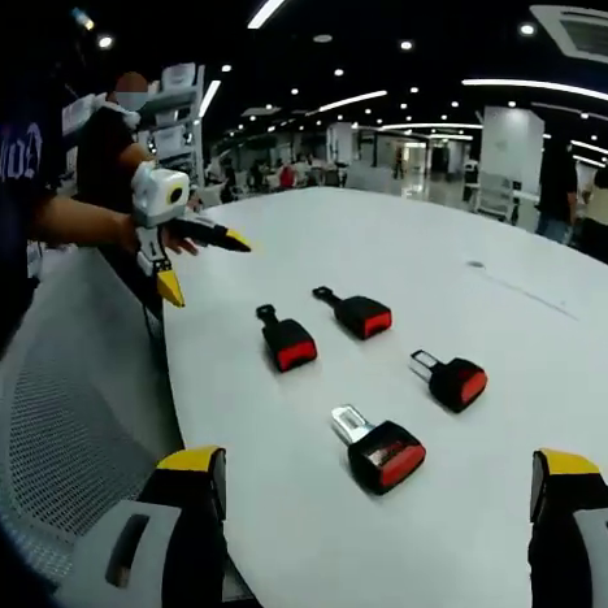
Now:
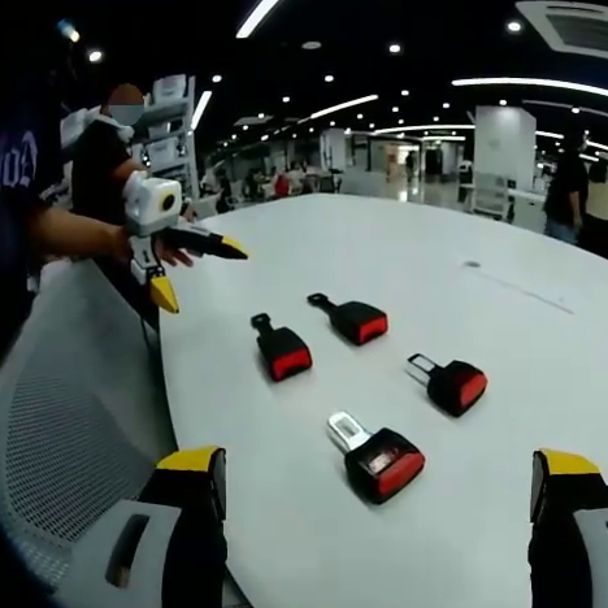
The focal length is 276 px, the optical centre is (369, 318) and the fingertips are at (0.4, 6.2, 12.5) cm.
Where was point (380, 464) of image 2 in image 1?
[383, 455]
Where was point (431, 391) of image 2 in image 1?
[433, 387]
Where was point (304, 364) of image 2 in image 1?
[309, 356]
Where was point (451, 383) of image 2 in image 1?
[453, 380]
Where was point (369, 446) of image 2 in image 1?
[372, 438]
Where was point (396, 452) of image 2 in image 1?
[399, 444]
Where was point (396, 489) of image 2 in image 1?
[398, 480]
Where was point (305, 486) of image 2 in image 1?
[309, 477]
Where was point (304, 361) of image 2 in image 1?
[309, 353]
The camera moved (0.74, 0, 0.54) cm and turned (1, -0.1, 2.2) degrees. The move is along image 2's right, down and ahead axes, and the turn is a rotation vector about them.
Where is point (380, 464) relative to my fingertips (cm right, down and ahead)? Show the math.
In image 1: (383, 455)
Lens distortion: too large to triangulate
Depth by eye ≈ 18.4 cm
Right of the camera ≈ 0.8 cm
Down from the camera ≈ 10.8 cm
From the fingertips = (right, down, depth) − fingertips = (0.8, 10.8, 18.4) − (0.4, 6.2, 12.5) = (0.4, 4.6, 5.9) cm
Between the fingers? no
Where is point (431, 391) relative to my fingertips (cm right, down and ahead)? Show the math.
In image 1: (433, 387)
Lens distortion: small
With the camera's turn undone = (433, 387) rotated by (-1, 0.1, -2.2) degrees = (437, 390)
Disparity in x = 437 − 431 = 6 px, too small to triangulate
Depth by eye ≈ 26.4 cm
Right of the camera ≈ 6.2 cm
Down from the camera ≈ 7.3 cm
From the fingertips = (right, down, depth) − fingertips = (6.2, 7.3, 26.4) − (0.4, 6.2, 12.5) = (5.8, 1.1, 13.9) cm
Between the fingers? no
